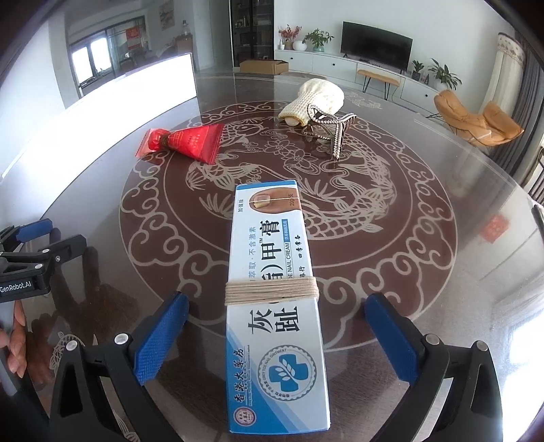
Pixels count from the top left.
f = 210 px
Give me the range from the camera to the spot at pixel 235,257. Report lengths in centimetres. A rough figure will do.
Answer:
The spot at pixel 235,257 sits 11 centimetres from the camera.
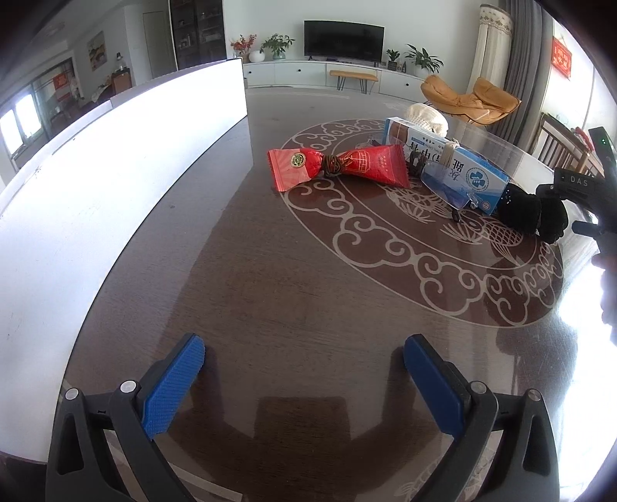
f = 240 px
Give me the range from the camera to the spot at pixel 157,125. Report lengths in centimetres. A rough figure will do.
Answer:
The spot at pixel 157,125 sits 14 centimetres from the camera.
